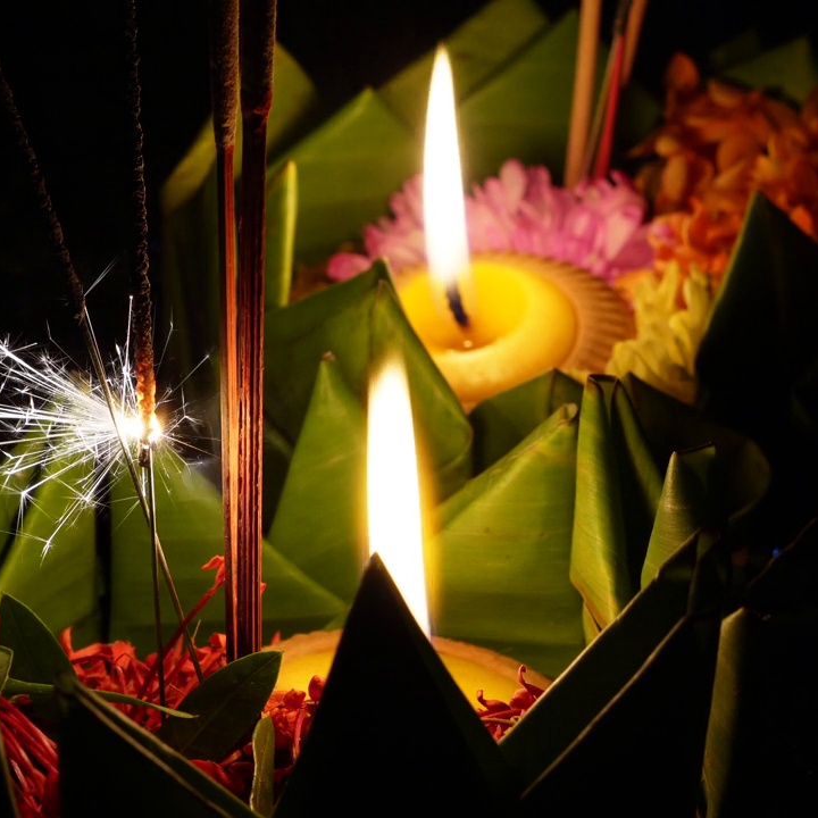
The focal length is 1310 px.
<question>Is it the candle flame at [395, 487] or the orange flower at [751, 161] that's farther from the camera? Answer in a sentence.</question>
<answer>The orange flower lies farther out.</answer>
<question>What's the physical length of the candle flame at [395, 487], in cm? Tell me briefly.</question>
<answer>Looks like 3.5 cm.</answer>
